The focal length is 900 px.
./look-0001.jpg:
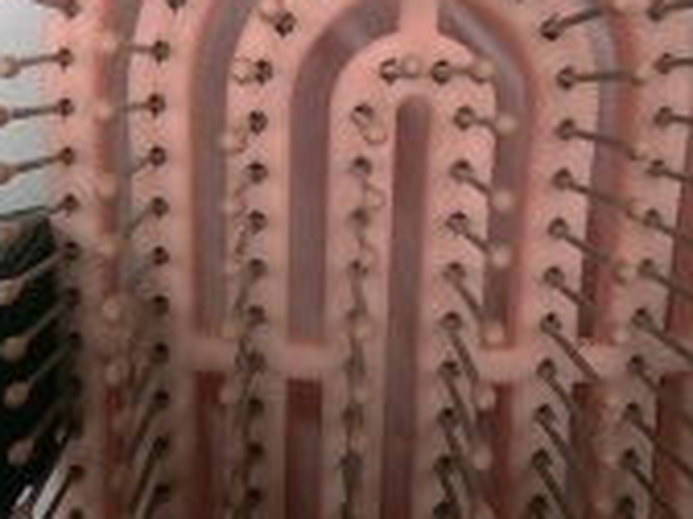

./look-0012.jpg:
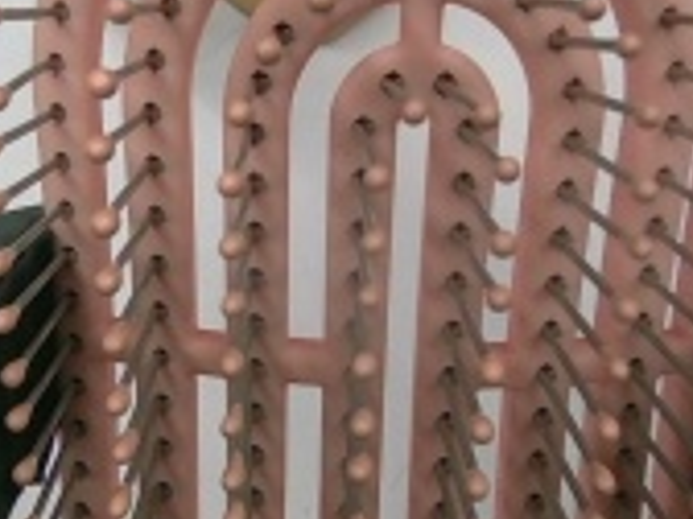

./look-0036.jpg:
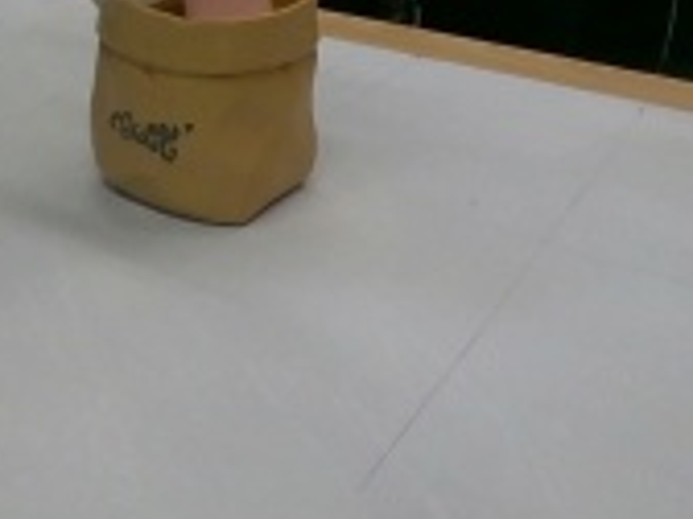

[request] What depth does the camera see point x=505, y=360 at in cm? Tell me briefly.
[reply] 26.1 cm.
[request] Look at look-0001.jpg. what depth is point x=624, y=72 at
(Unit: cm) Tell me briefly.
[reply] Close to 7.6 cm.
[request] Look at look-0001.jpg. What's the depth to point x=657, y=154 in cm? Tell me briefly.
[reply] 7.8 cm.
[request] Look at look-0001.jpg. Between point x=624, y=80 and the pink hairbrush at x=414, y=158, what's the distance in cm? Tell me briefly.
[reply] It comes to 1.9 cm.
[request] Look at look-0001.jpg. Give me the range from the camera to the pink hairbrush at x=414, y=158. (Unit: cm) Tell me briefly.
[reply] The depth is 7.7 cm.
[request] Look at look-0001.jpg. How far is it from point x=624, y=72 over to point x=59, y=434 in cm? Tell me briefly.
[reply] About 5.9 cm apart.
